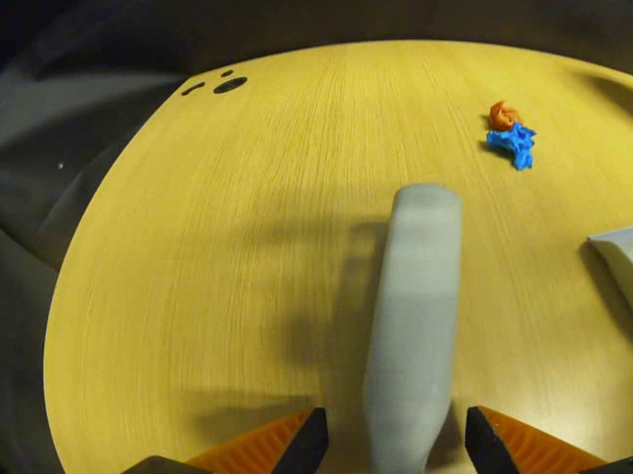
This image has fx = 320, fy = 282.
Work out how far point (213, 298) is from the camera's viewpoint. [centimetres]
It's about 20.4 centimetres away.
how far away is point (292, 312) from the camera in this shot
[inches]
I'd estimate 7.3 inches.
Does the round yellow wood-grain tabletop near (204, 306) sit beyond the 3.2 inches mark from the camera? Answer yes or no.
yes
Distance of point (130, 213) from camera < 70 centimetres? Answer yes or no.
yes
